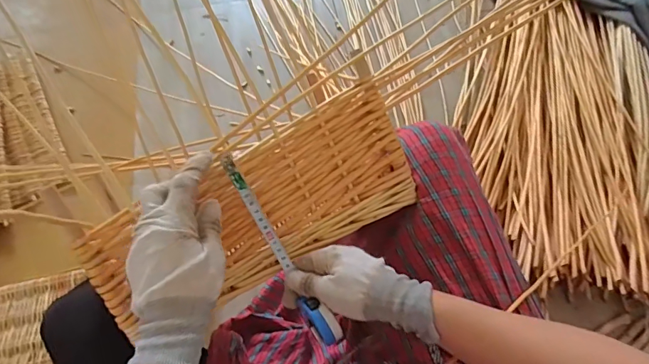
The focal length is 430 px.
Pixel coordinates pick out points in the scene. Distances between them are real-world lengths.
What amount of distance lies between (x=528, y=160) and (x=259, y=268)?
2.272 feet

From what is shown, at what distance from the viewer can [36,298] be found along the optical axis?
89.8 cm

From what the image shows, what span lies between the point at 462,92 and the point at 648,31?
1.465ft

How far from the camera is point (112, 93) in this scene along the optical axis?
1188mm

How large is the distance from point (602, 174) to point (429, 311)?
70.5cm

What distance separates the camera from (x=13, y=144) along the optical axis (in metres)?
1.044

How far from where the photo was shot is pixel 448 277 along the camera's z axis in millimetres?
489

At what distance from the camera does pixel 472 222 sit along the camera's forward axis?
19.70 inches

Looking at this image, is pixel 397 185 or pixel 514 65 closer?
pixel 397 185

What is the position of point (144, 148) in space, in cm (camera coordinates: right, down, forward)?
(-46.6, -8.6, 110.6)

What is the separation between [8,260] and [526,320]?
3.536ft

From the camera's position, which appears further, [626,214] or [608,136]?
[608,136]

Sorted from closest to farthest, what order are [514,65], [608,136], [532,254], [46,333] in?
[46,333]
[532,254]
[608,136]
[514,65]

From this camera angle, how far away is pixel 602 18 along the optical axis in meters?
1.066

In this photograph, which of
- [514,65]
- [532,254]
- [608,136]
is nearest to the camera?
[532,254]

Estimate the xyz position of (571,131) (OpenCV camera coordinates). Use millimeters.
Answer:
(549, -113, 946)

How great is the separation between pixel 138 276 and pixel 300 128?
0.751ft

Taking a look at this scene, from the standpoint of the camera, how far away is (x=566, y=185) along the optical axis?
0.888 m

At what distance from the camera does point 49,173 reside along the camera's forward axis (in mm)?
1051

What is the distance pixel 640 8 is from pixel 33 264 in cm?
158.5

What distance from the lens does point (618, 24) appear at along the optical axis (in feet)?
3.402

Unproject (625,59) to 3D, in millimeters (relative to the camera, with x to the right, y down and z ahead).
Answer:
(707, -288, 1001)

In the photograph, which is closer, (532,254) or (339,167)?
(339,167)
